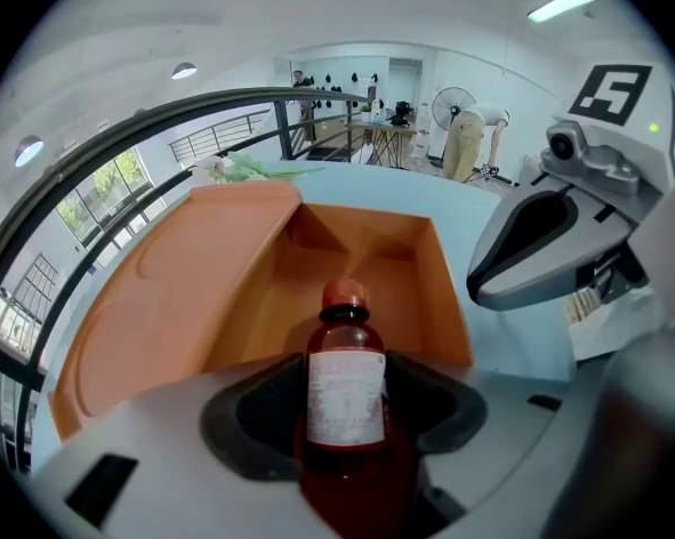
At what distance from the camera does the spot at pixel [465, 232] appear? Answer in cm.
It's 21.5 centimetres away.
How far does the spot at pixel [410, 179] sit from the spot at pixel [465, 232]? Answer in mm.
About 192 millimetres, straight-line.
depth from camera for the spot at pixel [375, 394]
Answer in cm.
Maybe 6.8 centimetres.
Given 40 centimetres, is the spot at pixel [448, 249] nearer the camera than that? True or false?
True.
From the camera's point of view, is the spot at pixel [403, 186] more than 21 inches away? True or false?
False.
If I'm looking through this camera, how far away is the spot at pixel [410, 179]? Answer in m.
It's 0.339 metres away.
